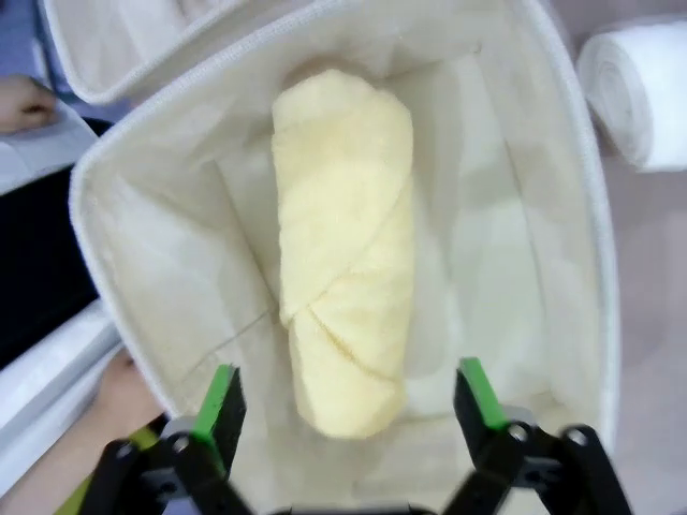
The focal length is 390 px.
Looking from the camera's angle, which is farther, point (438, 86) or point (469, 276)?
point (469, 276)

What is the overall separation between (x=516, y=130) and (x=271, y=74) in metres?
0.140

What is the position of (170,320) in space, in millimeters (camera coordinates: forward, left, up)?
(210, 100, -33)

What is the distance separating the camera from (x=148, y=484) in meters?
0.087

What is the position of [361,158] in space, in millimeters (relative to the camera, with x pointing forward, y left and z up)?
(174, -9, 48)

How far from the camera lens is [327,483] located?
278 mm

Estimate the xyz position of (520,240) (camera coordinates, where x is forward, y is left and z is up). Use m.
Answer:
(0.244, -0.120, 0.015)

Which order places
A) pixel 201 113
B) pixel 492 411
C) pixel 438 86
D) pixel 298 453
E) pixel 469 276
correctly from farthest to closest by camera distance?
pixel 298 453 → pixel 469 276 → pixel 438 86 → pixel 201 113 → pixel 492 411

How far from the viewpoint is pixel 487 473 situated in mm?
84

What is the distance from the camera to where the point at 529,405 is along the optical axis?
0.276 metres

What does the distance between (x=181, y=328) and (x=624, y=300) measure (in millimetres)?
312

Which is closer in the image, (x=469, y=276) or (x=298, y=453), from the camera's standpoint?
(x=469, y=276)

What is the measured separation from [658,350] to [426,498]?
22.7 cm

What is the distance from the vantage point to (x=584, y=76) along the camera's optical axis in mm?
196

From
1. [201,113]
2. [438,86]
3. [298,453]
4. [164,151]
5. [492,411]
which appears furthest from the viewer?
[298,453]

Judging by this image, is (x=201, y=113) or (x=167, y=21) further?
(x=167, y=21)

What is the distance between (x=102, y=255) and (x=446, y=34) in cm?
20.7

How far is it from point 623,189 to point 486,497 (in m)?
0.238

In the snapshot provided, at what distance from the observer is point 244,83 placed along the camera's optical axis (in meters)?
0.151

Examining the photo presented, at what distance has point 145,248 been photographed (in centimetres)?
20.0

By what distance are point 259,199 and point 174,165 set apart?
0.241 feet

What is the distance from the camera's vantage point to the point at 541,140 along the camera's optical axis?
161 millimetres

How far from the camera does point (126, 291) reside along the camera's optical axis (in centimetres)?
18.5
